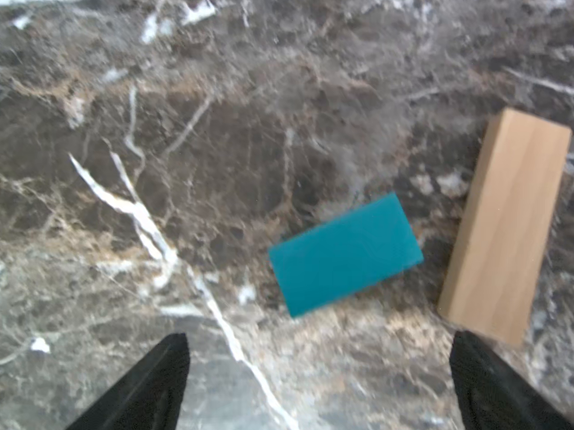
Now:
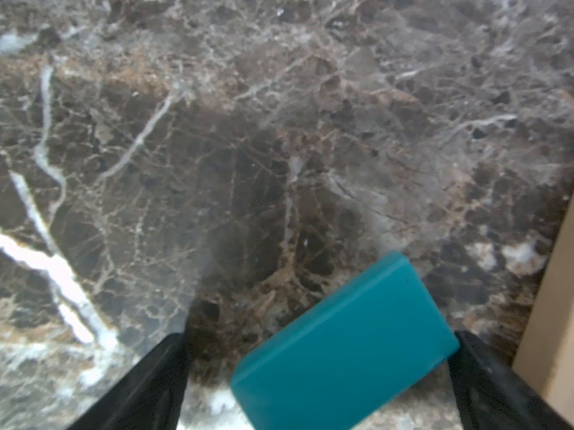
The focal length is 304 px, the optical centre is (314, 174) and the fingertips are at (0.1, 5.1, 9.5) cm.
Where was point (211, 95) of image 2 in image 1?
[234, 95]
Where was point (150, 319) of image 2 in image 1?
[198, 241]
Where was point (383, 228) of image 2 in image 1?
[351, 171]
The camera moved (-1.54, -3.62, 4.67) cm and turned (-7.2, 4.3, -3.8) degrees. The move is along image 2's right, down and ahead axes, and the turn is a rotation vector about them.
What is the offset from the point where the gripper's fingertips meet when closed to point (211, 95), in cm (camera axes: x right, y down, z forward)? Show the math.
Match in image 1: (234, 95)
Lens distortion: small
Without the rotation = (234, 95) rotated by (7.2, -4.3, 3.8) degrees = (212, 44)
Parallax in y = 44 − 95 = -51 px
Pixels from centre = 44 − 174 = -130 px
Depth = (focal length × move down − pixels from centre × move ahead) / parallax = (304 × (-3.62) − (-130) × 4.67) / (-51) = (-1100.48 − (-607.1)) / (-51) = -493.38 / (-51) = 9.7 cm
Right of the camera ≈ -3.3 cm
Down from the camera ≈ -2.3 cm
Offset = (right, down, depth) − fingertips = (-3.3, -2.3, 9.7) − (0.1, 5.1, 9.5) = (-3.4, -7.4, 0.2) cm
Would the fingertips close on that exact spot? no
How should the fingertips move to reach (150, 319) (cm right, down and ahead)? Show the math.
Match in image 1: (198, 241)
Lens distortion: small
Without the rotation = (198, 241) rotated by (7.2, -4.3, 3.8) degrees = (170, 195)
Parallax in y = 195 − 319 = -124 px
Pixels from centre = 195 − 174 = 21 px
Depth = (focal length × move down − pixels from centre × move ahead) / parallax = (304 × (-3.62) − 21 × 4.67) / (-124) = (-1100.48 − 98.07) / (-124) = -1198.55 / (-124) = 9.7 cm
Right of the camera ≈ -5.3 cm
Down from the camera ≈ 4.3 cm
Offset = (right, down, depth) − fingertips = (-5.3, 4.3, 9.7) − (0.1, 5.1, 9.5) = (-5.4, -0.8, 0.2) cm
Would the fingertips close on that exact spot? no
